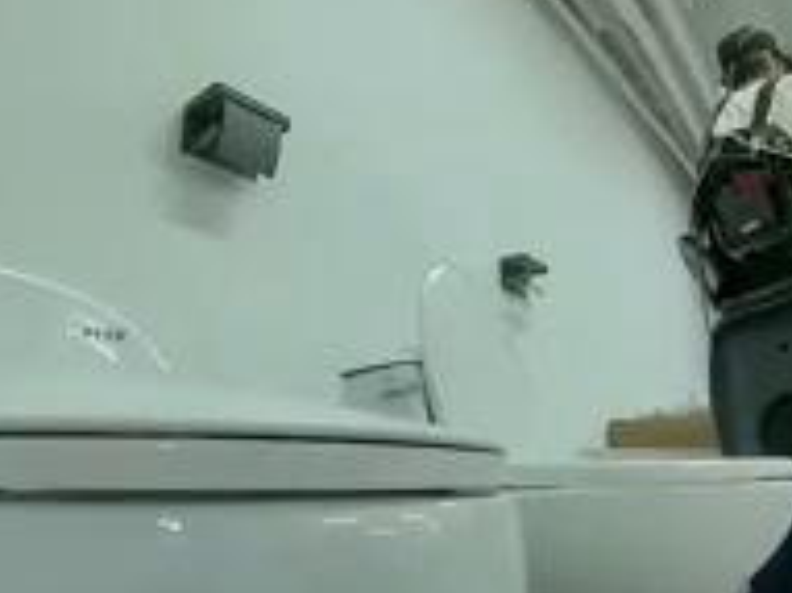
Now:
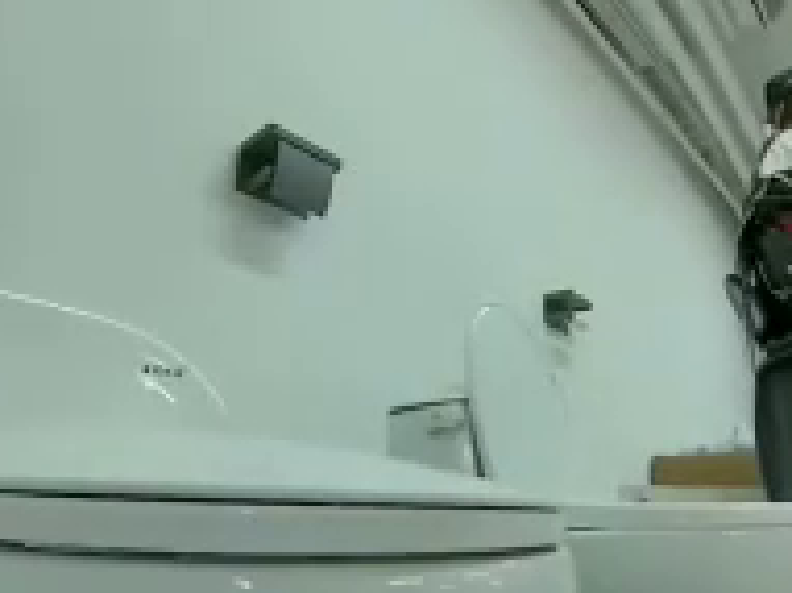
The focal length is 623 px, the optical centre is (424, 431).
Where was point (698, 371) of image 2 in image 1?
[654, 336]
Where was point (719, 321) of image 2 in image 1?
[674, 284]
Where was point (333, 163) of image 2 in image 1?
[281, 123]
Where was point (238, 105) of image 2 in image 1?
[182, 65]
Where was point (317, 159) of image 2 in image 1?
[264, 118]
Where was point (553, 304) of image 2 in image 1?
[509, 268]
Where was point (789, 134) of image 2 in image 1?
[744, 94]
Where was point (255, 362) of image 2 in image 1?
[203, 327]
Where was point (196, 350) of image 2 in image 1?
[142, 315]
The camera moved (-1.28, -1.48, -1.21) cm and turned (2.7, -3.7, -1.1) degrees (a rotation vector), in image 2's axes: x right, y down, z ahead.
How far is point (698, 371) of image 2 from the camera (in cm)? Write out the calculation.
In image 1: (654, 336)
Lens distortion: too large to triangulate
Depth ≈ 325.8 cm
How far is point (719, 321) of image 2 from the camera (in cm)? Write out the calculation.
In image 1: (674, 284)
Lens distortion: too large to triangulate
Depth ≈ 374.9 cm
